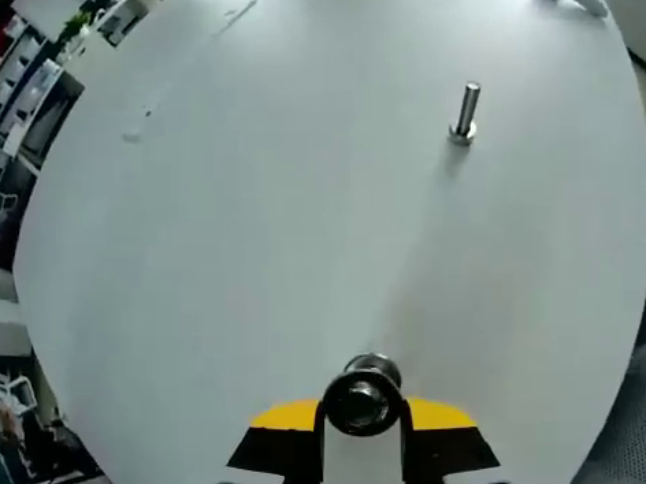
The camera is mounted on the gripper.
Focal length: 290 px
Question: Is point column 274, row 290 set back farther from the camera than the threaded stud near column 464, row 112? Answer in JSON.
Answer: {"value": true}

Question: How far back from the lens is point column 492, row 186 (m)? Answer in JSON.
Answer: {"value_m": 0.180}

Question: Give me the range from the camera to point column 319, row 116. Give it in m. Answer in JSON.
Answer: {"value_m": 0.234}

